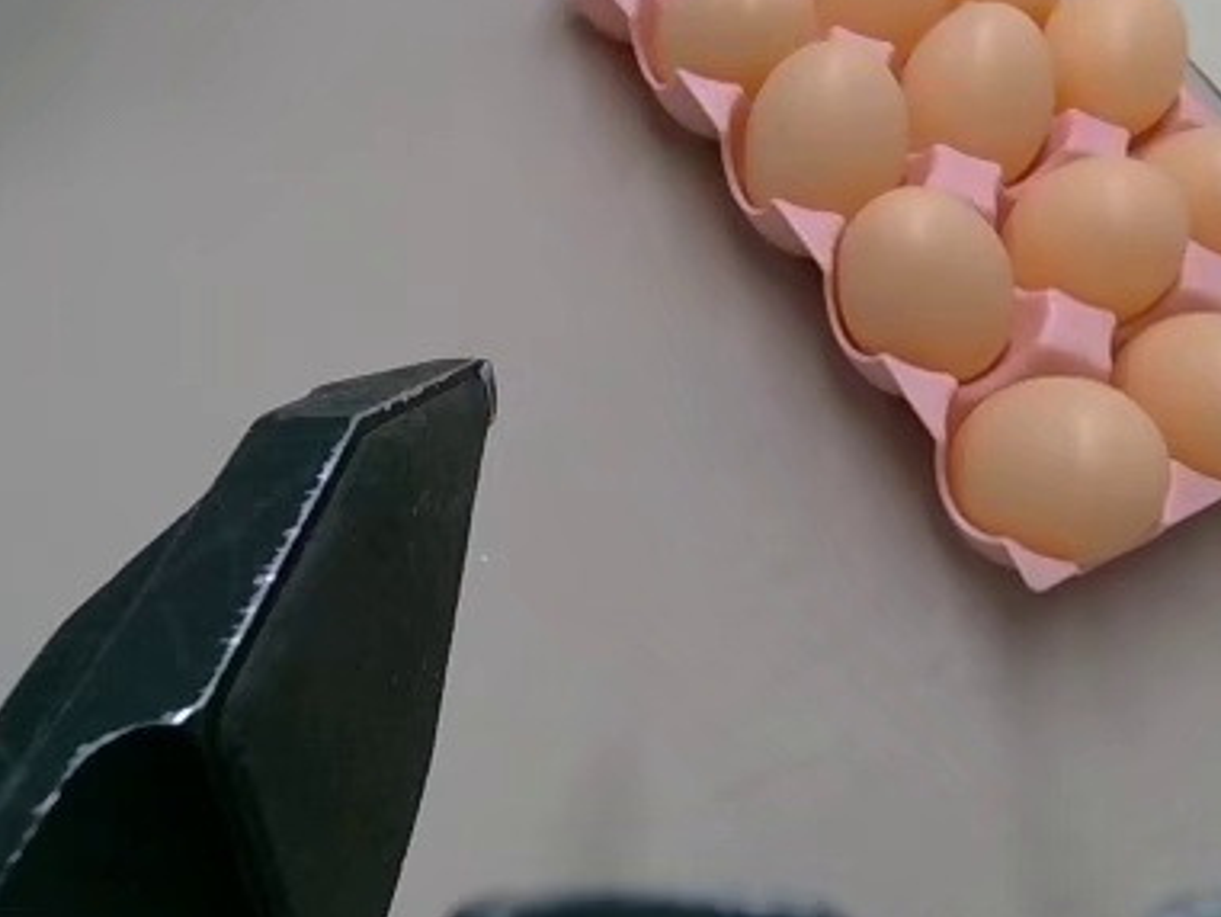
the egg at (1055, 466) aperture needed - 42 mm
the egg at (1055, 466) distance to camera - 247 mm
